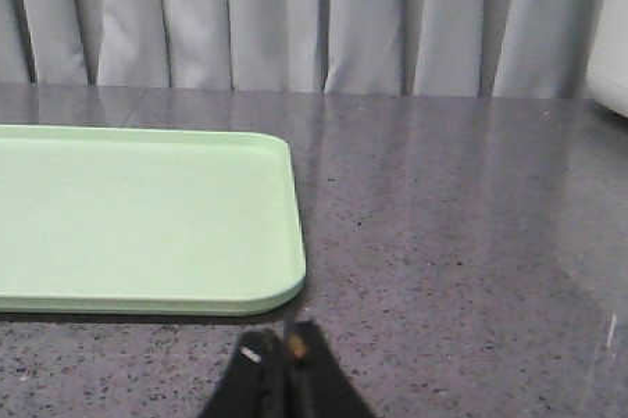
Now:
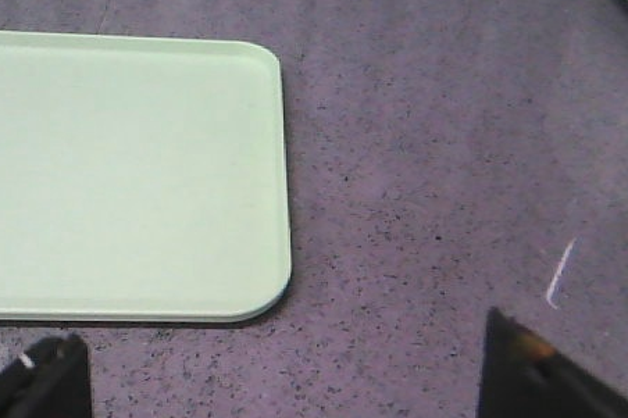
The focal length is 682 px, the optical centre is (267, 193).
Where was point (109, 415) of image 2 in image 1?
[103, 390]
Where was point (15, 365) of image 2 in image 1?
on the gripper
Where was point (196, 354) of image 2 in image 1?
[204, 343]
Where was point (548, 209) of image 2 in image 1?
[570, 245]
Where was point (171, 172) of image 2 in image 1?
[181, 217]
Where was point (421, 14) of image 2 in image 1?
[421, 127]
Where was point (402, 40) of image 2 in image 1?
[405, 142]
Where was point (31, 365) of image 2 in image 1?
on the gripper
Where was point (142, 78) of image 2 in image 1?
[155, 160]
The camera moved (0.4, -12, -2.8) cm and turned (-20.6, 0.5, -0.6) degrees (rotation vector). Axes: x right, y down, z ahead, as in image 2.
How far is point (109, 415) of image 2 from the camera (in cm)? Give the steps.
Same point in image 1: (103, 390)
Lens distortion: small
With the camera's turn undone = (103, 390) rotated by (20.6, -0.5, 0.6) degrees = (102, 138)
Shift in y = 138 - 415 = -277 px
Pixels from centre = 138 - 193 = -55 px
Depth = (focal length * move down - pixels from centre * move ahead) / shift = (682 * (-12) - (-55) * (-2.8)) / (-277) = (-8184 - 154) / (-277) = -8338 / (-277) = 30.1 cm
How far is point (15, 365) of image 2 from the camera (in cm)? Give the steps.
Same point in image 1: it moves with the camera, so can't triangulate
Depth by eye ~ 10.1 cm
